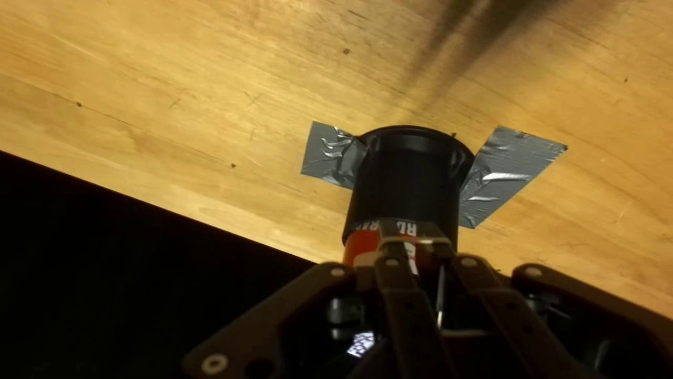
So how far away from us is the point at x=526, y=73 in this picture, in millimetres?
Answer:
About 216 mm.
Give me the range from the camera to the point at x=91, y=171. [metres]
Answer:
0.409 m from the camera.
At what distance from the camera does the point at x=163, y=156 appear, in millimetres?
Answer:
360 mm from the camera.
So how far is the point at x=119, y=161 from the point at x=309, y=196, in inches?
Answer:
Straight line: 7.6 in.
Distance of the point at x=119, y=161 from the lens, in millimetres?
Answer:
Estimated at 382 mm.
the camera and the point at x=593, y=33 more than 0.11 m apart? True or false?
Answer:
true
